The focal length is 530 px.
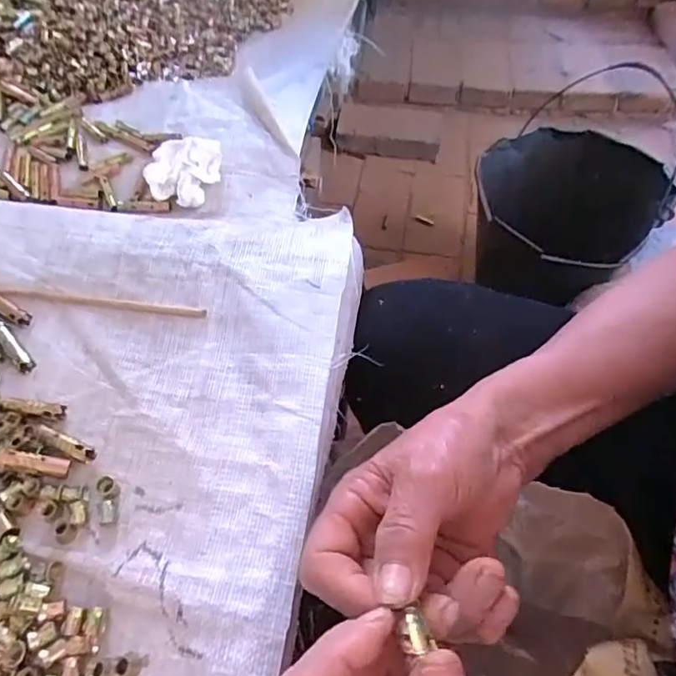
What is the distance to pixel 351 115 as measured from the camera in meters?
1.239

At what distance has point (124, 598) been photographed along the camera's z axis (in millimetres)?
286

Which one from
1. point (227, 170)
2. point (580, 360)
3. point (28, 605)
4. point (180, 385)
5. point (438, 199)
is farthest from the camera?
point (438, 199)

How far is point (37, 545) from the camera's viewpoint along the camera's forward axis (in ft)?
0.985

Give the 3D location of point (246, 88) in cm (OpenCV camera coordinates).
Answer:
(-8.7, -23.6, 49.4)

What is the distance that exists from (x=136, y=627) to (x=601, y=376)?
293 mm

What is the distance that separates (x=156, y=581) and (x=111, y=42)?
509mm

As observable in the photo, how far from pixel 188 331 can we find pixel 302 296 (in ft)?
0.275

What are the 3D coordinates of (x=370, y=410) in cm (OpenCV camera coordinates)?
(2.7, 6.1, 45.7)

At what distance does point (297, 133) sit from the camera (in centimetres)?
49.8

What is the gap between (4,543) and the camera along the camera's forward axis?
0.296m

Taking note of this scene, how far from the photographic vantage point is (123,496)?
31.6 centimetres

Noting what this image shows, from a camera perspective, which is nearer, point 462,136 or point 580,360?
point 580,360

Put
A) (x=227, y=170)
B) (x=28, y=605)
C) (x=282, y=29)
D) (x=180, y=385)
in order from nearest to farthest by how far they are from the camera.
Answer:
1. (x=28, y=605)
2. (x=180, y=385)
3. (x=227, y=170)
4. (x=282, y=29)

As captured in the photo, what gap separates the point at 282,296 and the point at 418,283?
0.426ft

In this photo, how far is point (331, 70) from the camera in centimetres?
57.0

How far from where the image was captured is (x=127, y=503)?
0.314 m

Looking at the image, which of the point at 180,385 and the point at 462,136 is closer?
the point at 180,385

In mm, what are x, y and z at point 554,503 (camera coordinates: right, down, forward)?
(146, 111, 371)

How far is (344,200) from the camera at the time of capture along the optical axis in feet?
4.043

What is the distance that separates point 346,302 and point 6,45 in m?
0.471

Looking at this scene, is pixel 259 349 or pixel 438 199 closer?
pixel 259 349

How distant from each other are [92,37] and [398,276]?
583 millimetres
